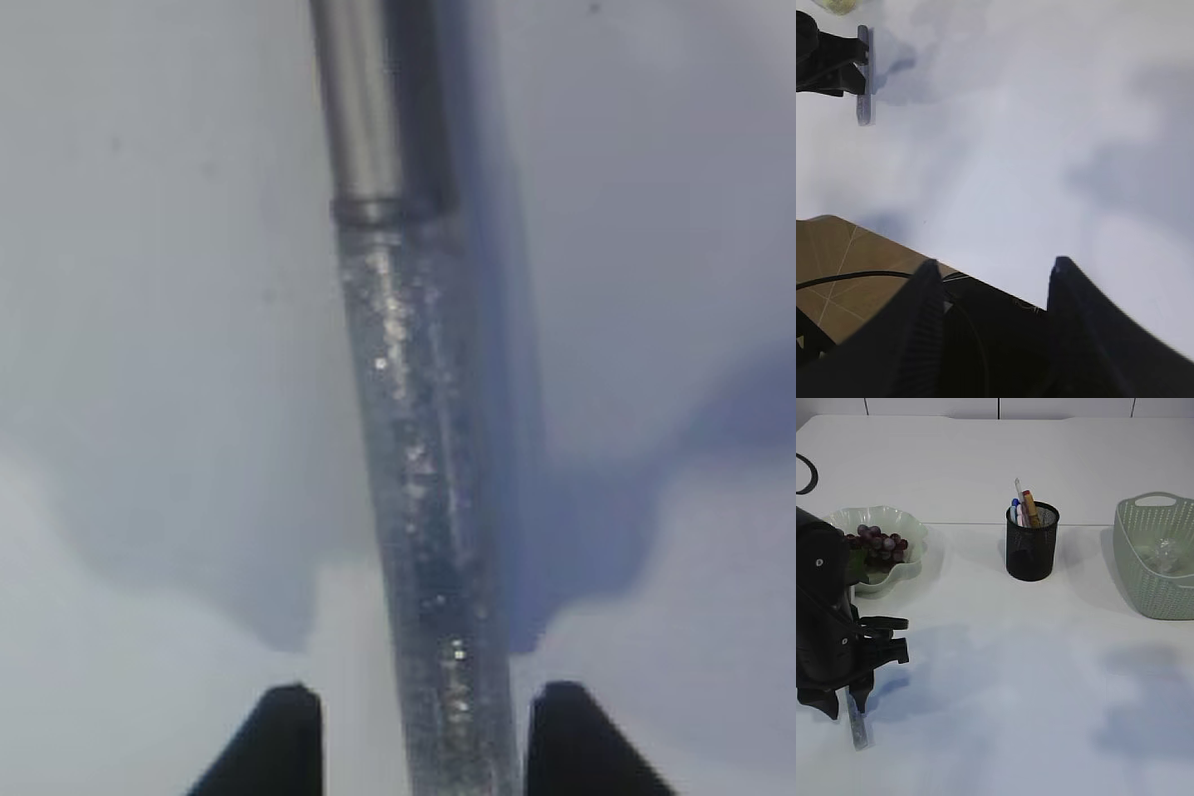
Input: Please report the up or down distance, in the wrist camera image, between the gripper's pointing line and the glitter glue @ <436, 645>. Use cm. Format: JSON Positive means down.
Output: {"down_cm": -0.6}
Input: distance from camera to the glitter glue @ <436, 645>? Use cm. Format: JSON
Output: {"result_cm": 13.1}
